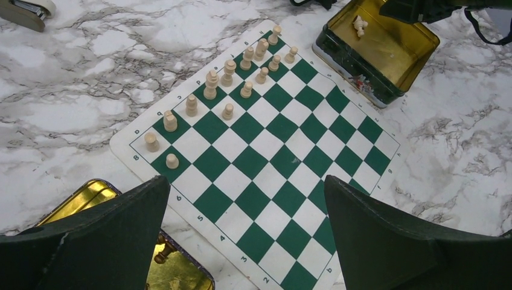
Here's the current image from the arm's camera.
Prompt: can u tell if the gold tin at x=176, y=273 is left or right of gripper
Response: left

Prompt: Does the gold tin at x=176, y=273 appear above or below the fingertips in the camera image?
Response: below

